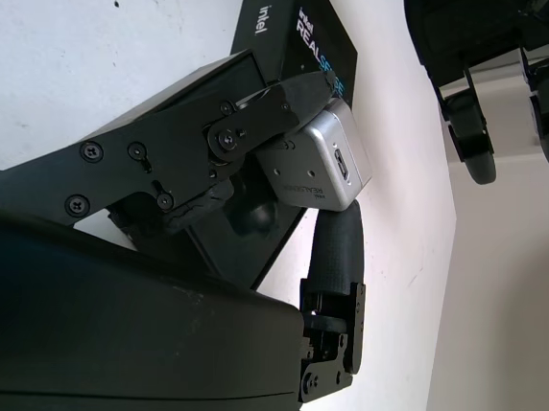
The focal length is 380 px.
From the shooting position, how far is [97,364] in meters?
0.054

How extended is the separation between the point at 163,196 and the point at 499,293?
2.727 feet

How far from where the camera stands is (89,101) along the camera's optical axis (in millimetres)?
151

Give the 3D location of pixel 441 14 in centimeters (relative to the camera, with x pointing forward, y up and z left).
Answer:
(23.4, 11.8, -10.3)

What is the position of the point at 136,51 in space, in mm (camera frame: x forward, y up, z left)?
(170, 70, 62)

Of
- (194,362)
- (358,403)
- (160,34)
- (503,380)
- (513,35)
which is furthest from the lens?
(503,380)

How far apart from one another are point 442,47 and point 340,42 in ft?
0.217

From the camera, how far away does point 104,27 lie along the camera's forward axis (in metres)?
0.158

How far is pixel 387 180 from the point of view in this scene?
0.486 meters

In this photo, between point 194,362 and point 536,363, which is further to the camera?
point 536,363

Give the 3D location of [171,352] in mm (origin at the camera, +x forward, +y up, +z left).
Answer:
(63, -25, 18)

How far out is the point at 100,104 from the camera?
0.154 m

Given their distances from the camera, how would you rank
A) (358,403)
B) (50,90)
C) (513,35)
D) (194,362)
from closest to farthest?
(194,362) < (50,90) < (513,35) < (358,403)

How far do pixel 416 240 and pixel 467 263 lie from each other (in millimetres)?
295

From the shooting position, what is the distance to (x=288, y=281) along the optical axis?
272 mm

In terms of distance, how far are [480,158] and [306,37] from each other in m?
0.167

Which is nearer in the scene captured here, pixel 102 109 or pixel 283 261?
pixel 102 109

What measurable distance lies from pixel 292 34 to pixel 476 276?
29.56 inches

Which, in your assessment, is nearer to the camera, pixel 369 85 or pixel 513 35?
pixel 513 35

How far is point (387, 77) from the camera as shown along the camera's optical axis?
509 millimetres

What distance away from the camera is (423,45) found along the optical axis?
0.249 metres

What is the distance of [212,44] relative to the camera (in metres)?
0.210

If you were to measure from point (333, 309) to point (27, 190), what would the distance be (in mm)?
104
